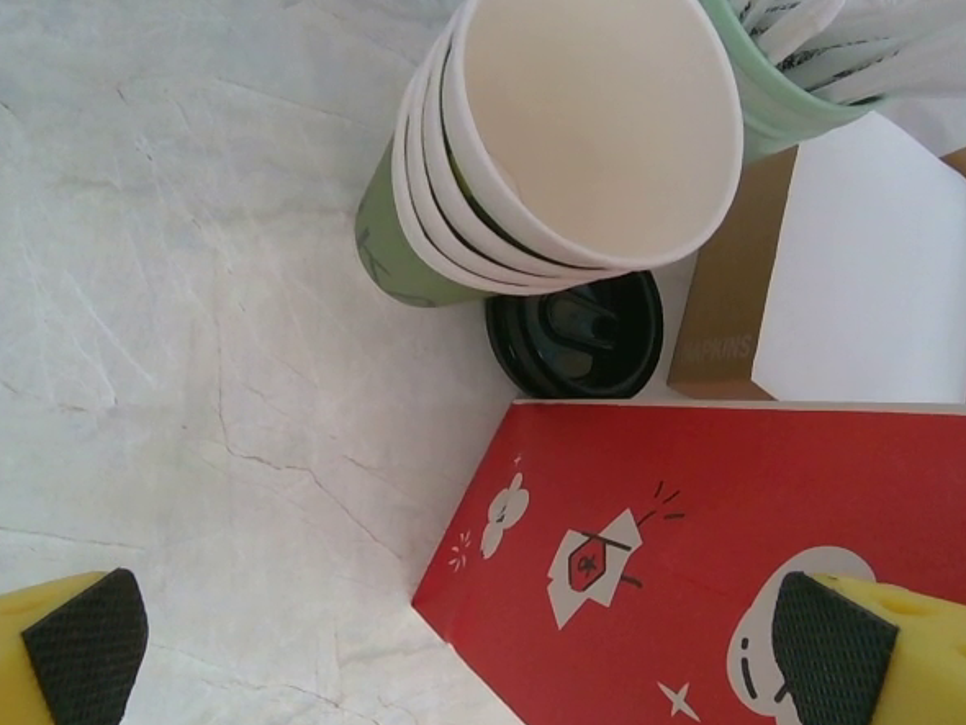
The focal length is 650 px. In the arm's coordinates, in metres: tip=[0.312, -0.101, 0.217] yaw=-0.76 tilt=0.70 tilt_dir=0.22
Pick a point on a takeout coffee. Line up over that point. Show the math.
Takeout coffee: pixel (577, 336)
Going straight down, the gripper lands at: (260, 496)
Gap right in the picture ≈ 0.143 m
Gap up in the picture ≈ 0.073 m
Picture right, in the arm's axes = (cos(yaw), sin(yaw)) = (cos(-0.76), sin(-0.76)) = (0.725, -0.689)
Picture up, in the arm's axes = (-sin(yaw), cos(yaw)) = (0.689, 0.725)
Move = gap right * picture right + gap up * picture up = 0.143 * (0.725, -0.689) + 0.073 * (0.689, 0.725) = (0.154, -0.046) m
Target = tip + move = (0.312, -0.101) + (0.154, -0.046) = (0.466, -0.147) m
Distance to move = sqrt(0.154^2 + (-0.046)^2) = 0.161 m
Lined up already (within 0.02 m)? 0.161 >= 0.02, so no
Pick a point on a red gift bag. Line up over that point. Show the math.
Red gift bag: pixel (726, 578)
Going straight down, the gripper lands at: (260, 496)
Gap right in the picture ≈ 0.090 m
Gap up in the picture ≈ -0.011 m
Picture right, in the arm's axes = (cos(yaw), sin(yaw)) = (cos(-0.76), sin(-0.76)) = (0.725, -0.689)
Picture up, in the arm's axes = (-sin(yaw), cos(yaw)) = (0.689, 0.725)
Move = gap right * picture right + gap up * picture up = 0.090 * (0.725, -0.689) + (-0.011) * (0.689, 0.725) = (0.058, -0.070) m
Target = tip + move = (0.312, -0.101) + (0.058, -0.070) = (0.370, -0.171) m
Distance to move = sqrt(0.058^2 + (-0.070)^2) = 0.091 m
Lined up already (within 0.02 m)? 0.091 >= 0.02, so no
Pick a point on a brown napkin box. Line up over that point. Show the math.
Brown napkin box: pixel (848, 283)
Going straight down, the gripper lands at: (260, 496)
Gap right in the picture ≈ 0.314 m
Gap up in the picture ≈ 0.109 m
Picture right, in the arm's axes = (cos(yaw), sin(yaw)) = (cos(-0.76), sin(-0.76)) = (0.725, -0.689)
Picture up, in the arm's axes = (-sin(yaw), cos(yaw)) = (0.689, 0.725)
Move = gap right * picture right + gap up * picture up = 0.314 * (0.725, -0.689) + 0.109 * (0.689, 0.725) = (0.303, -0.137) m
Target = tip + move = (0.312, -0.101) + (0.303, -0.137) = (0.615, -0.238) m
Distance to move = sqrt(0.303^2 + (-0.137)^2) = 0.333 m
Lined up already (within 0.02 m)? 0.333 >= 0.02, so no
